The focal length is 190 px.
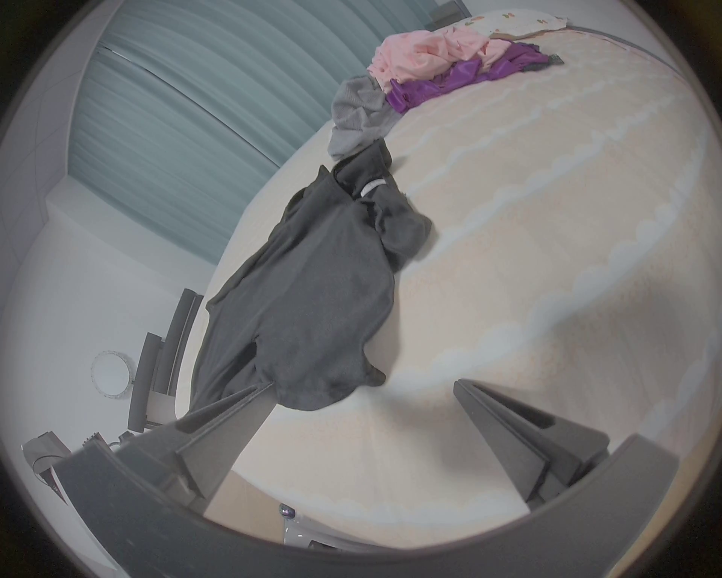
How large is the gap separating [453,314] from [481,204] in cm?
8.2

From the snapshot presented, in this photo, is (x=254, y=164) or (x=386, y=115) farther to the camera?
(x=254, y=164)

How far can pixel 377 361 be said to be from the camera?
0.395ft

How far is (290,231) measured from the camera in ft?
0.879

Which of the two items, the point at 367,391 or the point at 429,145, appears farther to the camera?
the point at 429,145

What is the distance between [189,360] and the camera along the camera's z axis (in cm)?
56.0

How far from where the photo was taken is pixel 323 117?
3.593 feet

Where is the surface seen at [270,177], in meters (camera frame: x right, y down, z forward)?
(-0.774, -0.951, 1.422)

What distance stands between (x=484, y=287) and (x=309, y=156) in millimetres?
725

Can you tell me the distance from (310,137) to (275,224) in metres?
1.272

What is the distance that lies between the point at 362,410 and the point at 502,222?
0.148m

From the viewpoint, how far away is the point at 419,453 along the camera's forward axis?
0.080m

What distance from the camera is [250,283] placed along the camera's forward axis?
32.6cm

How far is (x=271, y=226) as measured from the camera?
1.411 feet

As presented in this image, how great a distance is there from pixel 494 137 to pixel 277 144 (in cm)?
164.5

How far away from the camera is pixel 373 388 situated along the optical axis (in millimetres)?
113

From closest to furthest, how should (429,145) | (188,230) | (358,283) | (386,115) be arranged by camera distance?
(358,283) → (429,145) → (386,115) → (188,230)

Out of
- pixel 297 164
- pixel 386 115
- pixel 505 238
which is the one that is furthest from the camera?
pixel 297 164

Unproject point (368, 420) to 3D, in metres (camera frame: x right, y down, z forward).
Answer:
(0.004, 0.080, 0.105)

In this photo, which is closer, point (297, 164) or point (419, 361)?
point (419, 361)

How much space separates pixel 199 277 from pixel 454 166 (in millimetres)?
2907

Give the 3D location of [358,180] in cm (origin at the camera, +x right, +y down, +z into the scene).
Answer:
(-0.4, -12.5, 20.5)

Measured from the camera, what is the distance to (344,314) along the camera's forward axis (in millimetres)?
143
